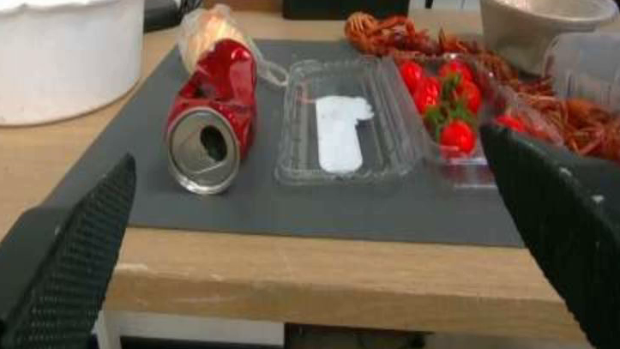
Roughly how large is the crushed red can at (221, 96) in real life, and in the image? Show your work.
Physical span ~ 12.9 cm
Opposite edges: (187, 189), (242, 43)
Span in pixels = sqrt((242 - 187)**2 + (189 - 43)**2) = 156 px
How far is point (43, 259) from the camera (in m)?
0.075
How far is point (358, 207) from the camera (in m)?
0.294
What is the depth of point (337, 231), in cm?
27.3
